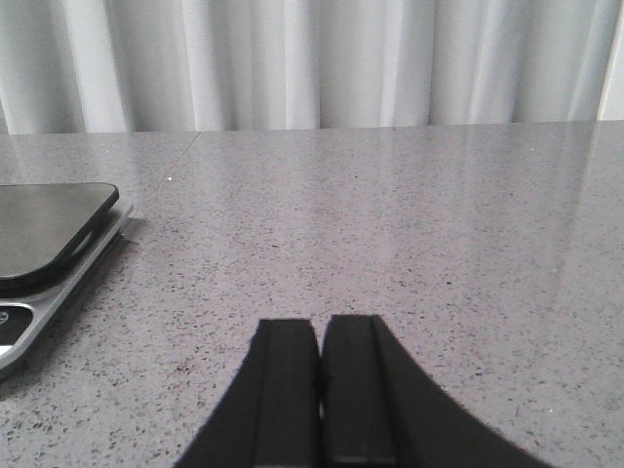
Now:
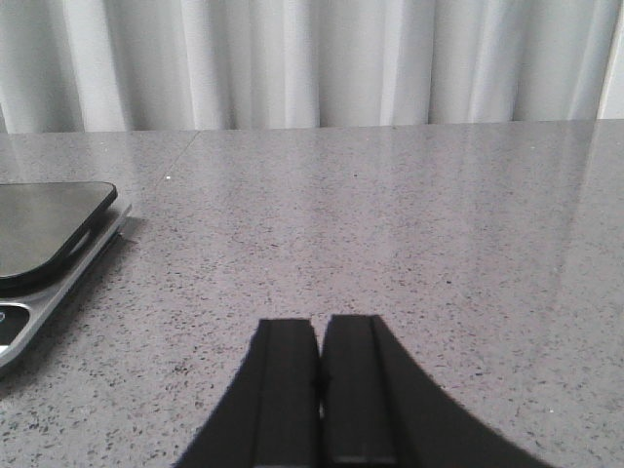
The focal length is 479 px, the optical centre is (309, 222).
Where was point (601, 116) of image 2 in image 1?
[600, 117]
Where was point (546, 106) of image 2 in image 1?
[546, 108]
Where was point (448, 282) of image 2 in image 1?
[448, 282]
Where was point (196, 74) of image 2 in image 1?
[197, 75]
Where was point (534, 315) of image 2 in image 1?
[534, 315]
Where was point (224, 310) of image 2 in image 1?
[226, 310]
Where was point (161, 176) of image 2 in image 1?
[162, 178]
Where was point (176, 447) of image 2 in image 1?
[179, 446]
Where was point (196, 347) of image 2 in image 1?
[198, 347]
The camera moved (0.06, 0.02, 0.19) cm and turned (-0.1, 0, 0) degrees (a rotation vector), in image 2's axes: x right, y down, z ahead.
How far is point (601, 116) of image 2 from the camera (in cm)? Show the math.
Same point in image 1: (600, 117)
Lens distortion: small
With the camera's turn undone = (600, 117) rotated by (0.1, 0, 0) degrees = (600, 116)
Disparity in x = 600 - 601 = -1 px, too small to triangulate
Depth ≈ 68.6 cm
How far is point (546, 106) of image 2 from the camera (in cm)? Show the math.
Same point in image 1: (546, 108)
Lens distortion: small
With the camera's turn undone = (546, 108) rotated by (0.1, 0, 0) degrees = (546, 107)
Disparity in y = 107 - 106 = 1 px, too small to triangulate
Depth ≈ 69.4 cm
